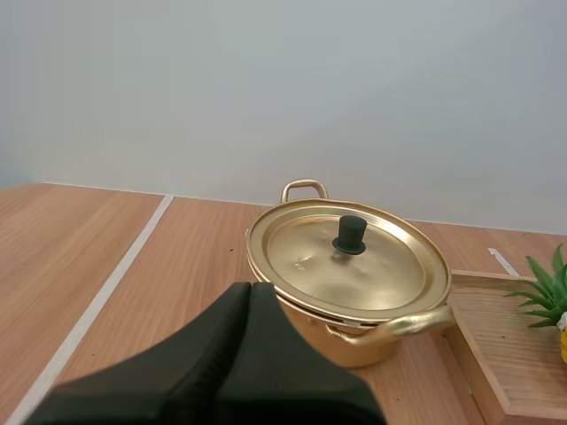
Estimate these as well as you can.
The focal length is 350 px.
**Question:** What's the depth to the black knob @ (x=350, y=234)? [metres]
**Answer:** About 0.276 metres.

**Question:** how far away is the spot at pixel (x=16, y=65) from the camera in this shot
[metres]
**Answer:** About 0.408 metres.

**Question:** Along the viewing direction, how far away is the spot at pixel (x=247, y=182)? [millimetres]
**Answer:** Maybe 481 millimetres.

